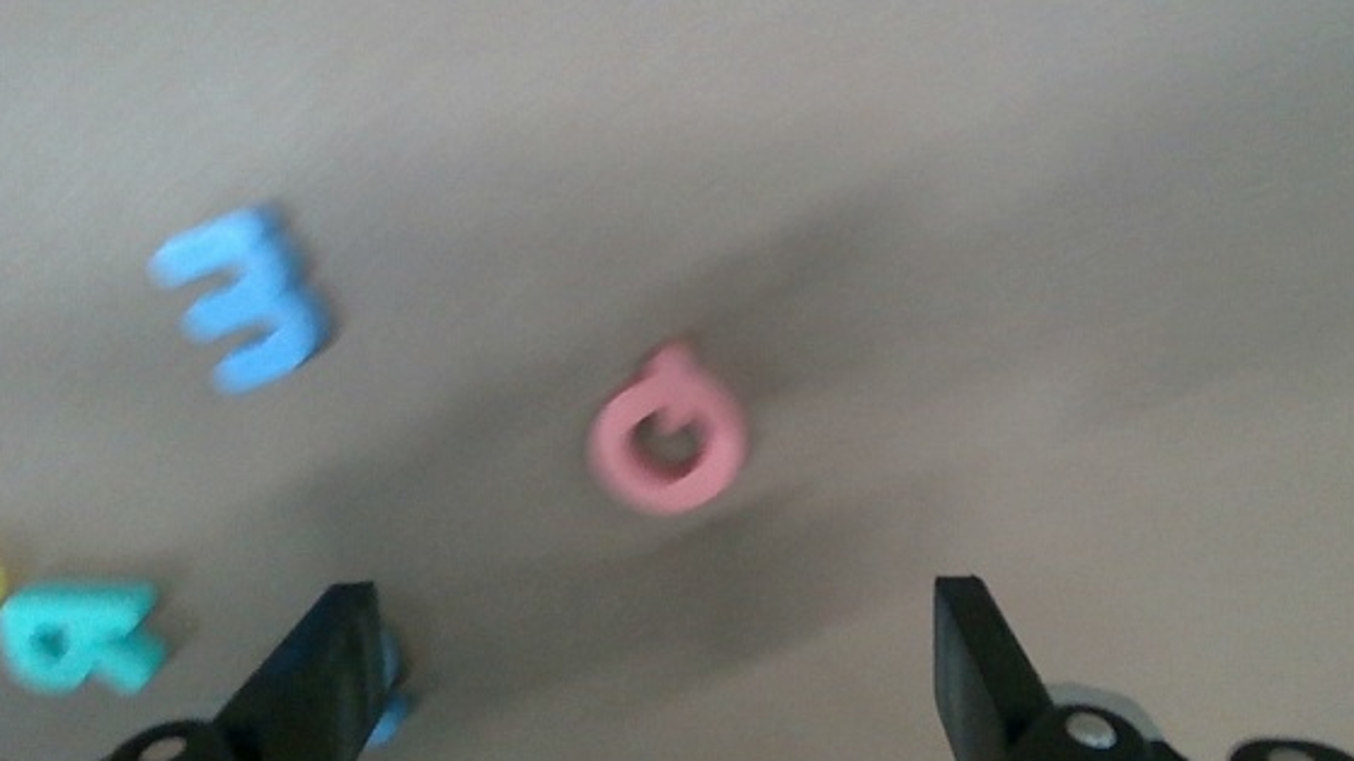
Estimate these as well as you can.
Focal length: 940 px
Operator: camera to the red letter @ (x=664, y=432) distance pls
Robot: Somewhere near 8.5 inches.
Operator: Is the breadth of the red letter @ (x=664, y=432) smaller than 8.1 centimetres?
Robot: Yes
